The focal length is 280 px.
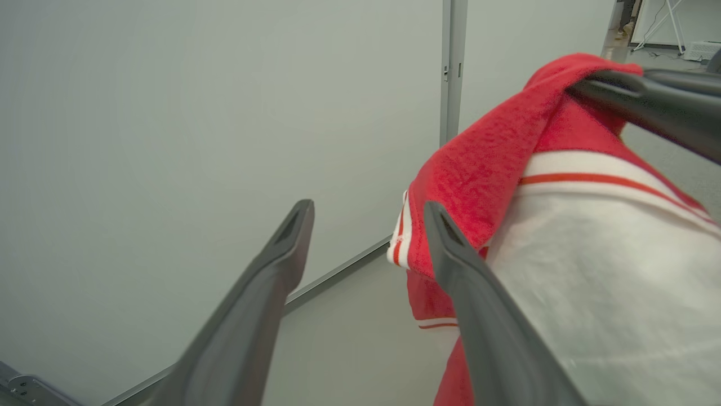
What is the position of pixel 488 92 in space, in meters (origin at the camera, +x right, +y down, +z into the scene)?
(0.374, -0.298, 0.800)

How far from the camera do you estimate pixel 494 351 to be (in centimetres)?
6.2

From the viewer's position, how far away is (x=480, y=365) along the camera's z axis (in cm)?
6.6

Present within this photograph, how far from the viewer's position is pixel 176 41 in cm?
34.8

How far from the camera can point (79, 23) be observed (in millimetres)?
286

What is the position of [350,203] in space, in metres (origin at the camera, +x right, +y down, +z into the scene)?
(-0.025, 0.023, 0.652)

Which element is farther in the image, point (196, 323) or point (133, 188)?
point (196, 323)

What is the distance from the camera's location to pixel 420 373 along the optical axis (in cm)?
55.7

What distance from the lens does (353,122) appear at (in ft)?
1.86

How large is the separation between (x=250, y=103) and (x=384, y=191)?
15.16 inches

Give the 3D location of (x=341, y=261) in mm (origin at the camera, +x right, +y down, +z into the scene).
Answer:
(-52, 180, 718)

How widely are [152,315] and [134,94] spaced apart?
0.39m

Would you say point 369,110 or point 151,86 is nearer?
point 151,86

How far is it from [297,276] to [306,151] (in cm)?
46.6

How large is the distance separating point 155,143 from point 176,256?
20.0cm

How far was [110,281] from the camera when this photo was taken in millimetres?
419

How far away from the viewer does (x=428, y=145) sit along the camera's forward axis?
735 mm

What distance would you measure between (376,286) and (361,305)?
0.07m

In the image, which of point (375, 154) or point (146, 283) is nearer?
point (146, 283)

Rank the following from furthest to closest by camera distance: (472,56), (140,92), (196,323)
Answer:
(472,56)
(196,323)
(140,92)

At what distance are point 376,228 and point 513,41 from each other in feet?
2.18

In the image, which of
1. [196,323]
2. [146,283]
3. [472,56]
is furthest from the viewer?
[472,56]

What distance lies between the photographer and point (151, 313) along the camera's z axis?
47.9cm
